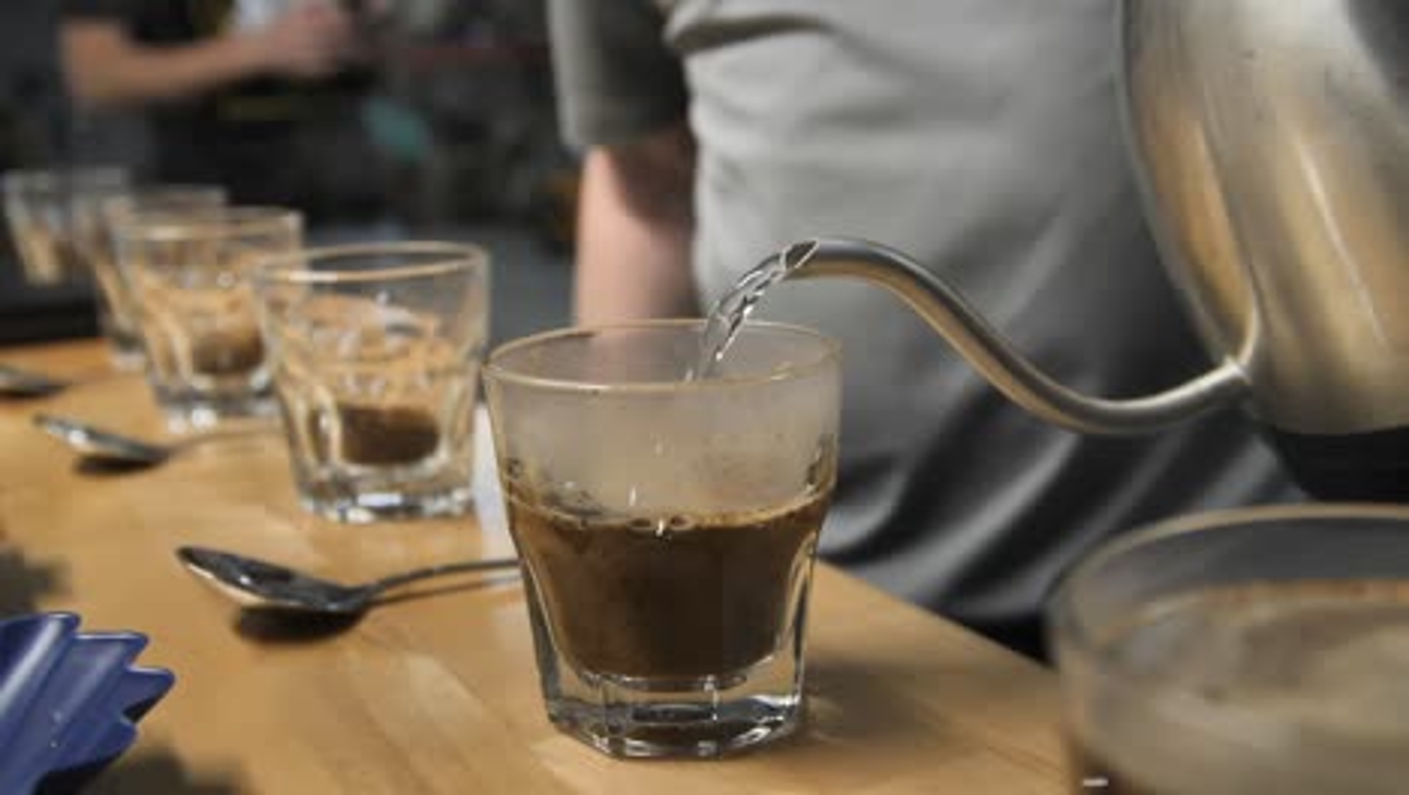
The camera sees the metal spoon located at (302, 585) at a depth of 72.6 centimeters.
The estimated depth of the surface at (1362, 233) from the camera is 65.0 centimeters.
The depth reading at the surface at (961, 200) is 92.5 centimeters.
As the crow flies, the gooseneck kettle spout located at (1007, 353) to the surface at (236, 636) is 22.1 centimeters.
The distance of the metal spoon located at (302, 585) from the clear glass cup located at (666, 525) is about 14.7 centimeters.
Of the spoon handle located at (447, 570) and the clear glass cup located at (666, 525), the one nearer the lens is the clear glass cup.
